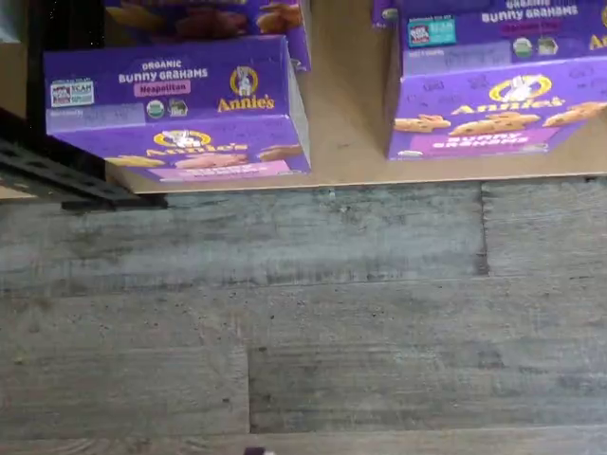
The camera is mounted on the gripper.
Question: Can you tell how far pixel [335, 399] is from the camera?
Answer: 22.0 inches.

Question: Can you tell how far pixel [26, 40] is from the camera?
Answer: 21.3 inches.

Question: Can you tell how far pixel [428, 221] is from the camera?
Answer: 22.4 inches.

